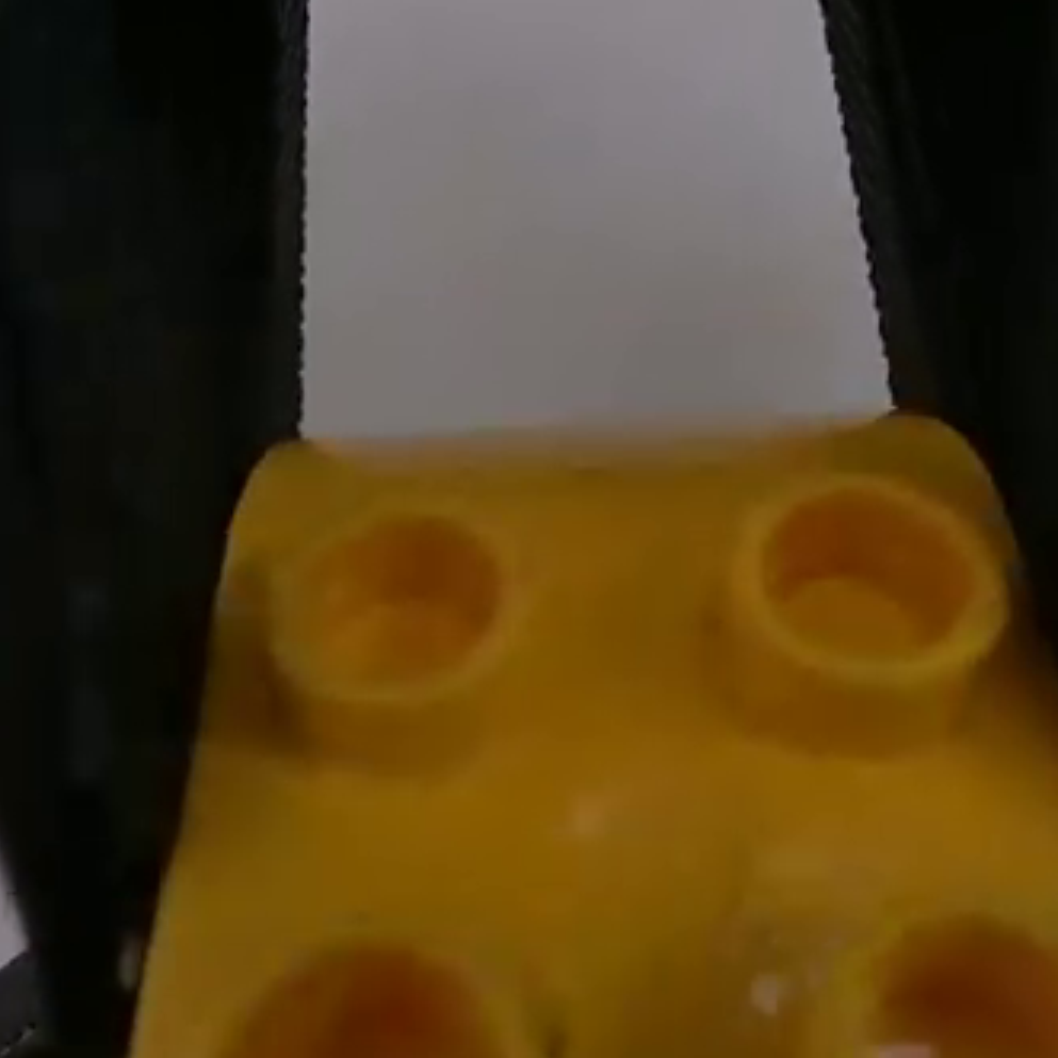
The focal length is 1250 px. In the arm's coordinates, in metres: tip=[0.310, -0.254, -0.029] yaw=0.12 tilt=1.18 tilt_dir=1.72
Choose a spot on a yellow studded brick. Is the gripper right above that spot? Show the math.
Yellow studded brick: pixel (618, 823)
Spot straight below the gripper: (554, 947)
Error right in the picture ≈ 0.005 m
Error up in the picture ≈ -0.015 m (measured parallel to the ground, though from here the point appears above the landing spot)
Picture right, in the arm's axes = (cos(yaw), sin(yaw)) = (cos(0.12), sin(0.12)) = (0.993, 0.120)
Picture up, in the arm's axes = (-sin(yaw), cos(yaw)) = (-0.120, 0.993)
Move = error right * picture right + error up * picture up = 0.005 * (0.993, 0.120) + (-0.015) * (-0.120, 0.993) = (0.007, -0.014) m
Goal = tip + move = (0.310, -0.254) + (0.007, -0.014) = (0.317, -0.268) m
Length of the move = sqrt(0.007^2 + (-0.014)^2) = 0.016 m
Lined up (within 0.02 m)? 0.016 < 0.02, so yes
